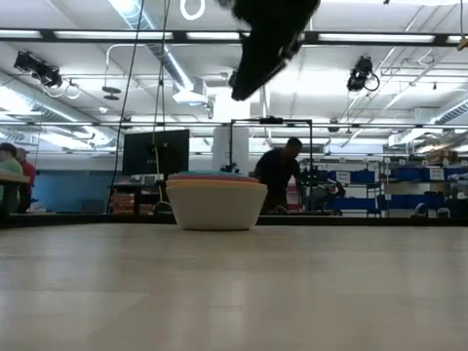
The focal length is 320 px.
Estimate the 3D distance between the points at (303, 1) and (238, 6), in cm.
9.3
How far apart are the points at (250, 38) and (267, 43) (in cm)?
1.9
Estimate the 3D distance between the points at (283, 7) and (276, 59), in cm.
5.6
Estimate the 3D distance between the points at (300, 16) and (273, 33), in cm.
8.2
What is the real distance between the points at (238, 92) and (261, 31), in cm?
9.8
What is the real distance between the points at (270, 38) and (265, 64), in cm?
6.2
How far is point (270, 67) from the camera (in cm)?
35.7
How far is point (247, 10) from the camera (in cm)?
29.1
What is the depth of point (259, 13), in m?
0.291
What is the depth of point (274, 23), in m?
0.292
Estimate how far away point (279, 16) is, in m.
0.290
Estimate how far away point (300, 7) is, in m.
0.349
